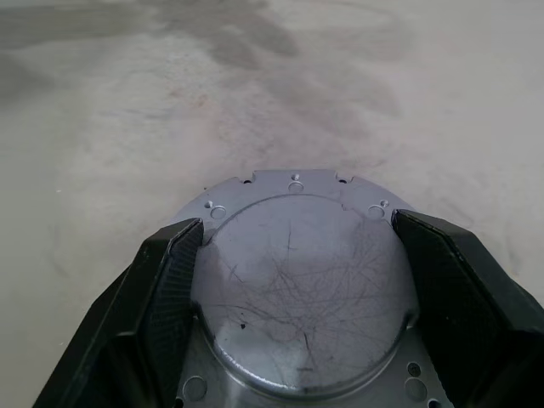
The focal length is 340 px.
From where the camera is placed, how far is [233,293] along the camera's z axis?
88mm

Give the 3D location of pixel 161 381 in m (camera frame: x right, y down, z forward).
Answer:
(-0.021, 0.035, 0.065)

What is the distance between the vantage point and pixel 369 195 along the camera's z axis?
4.47 inches

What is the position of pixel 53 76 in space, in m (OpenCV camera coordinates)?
(-0.128, -0.076, 0.198)

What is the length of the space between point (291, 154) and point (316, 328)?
0.097m

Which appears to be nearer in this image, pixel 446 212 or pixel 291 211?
pixel 291 211

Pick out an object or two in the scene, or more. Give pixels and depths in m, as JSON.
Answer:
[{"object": "round grey lid", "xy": [297, 290], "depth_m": 0.088}]

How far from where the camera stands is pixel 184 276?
85 mm

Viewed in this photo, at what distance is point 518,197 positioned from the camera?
5.70 inches

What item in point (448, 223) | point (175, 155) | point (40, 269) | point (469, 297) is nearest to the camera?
point (469, 297)

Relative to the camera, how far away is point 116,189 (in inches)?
5.79

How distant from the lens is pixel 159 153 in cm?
16.1

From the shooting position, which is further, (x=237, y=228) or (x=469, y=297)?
(x=237, y=228)

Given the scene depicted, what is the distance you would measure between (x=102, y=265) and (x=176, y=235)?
5.5cm

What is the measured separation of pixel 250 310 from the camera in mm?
84

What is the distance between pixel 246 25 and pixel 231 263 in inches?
7.97

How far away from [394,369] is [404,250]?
0.033 m

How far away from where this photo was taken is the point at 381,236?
9.9 centimetres
